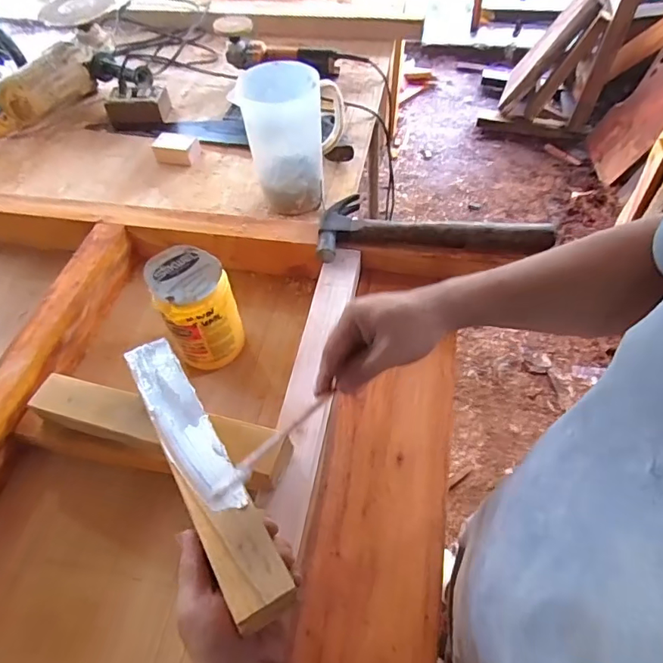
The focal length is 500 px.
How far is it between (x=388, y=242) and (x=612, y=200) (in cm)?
177.5

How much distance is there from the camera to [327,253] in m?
0.700

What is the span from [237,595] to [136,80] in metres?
1.085

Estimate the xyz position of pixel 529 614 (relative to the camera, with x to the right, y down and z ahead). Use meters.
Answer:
(0.111, 0.159, 0.278)

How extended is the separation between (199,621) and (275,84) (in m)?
0.721

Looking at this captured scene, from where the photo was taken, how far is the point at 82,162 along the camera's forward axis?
0.987 metres

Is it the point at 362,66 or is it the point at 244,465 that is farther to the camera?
the point at 362,66

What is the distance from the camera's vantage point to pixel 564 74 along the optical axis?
228.0 cm

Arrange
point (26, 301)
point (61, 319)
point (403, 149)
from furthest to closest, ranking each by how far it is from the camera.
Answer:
point (403, 149) → point (26, 301) → point (61, 319)

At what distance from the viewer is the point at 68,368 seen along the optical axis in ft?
2.302

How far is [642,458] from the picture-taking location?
23.8cm

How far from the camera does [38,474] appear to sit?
611 mm

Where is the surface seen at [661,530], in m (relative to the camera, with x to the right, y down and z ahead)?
(0.137, 0.083, 0.206)

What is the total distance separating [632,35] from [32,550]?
9.346 ft

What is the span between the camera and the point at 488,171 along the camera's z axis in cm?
225.2

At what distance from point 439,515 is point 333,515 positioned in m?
0.116

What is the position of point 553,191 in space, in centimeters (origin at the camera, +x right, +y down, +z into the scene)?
(95.0, -59.7, 211.7)

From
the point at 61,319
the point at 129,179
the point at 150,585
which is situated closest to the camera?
the point at 150,585

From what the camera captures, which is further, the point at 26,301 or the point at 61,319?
the point at 26,301

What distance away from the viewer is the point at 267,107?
2.415 ft

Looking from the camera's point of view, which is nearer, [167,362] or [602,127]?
[167,362]

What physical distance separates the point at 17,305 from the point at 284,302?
1.406 ft

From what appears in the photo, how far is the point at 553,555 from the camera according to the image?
0.277m
